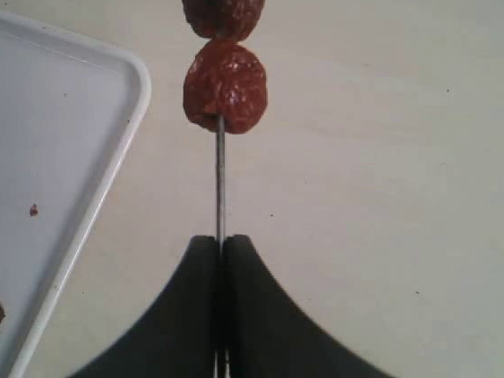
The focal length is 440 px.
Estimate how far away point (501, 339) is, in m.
0.197
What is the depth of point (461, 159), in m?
0.221
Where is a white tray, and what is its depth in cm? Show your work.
Pixel: (39, 104)
Endpoints: (40, 22), (40, 335)
Span in pixels = 335 - 22 = 313 px
True span ≈ 19.8 cm
Distance from the camera = focal length * true span / span in pixels = 440 * 19.8 / 313 = 27.8 cm
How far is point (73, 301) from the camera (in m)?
0.252
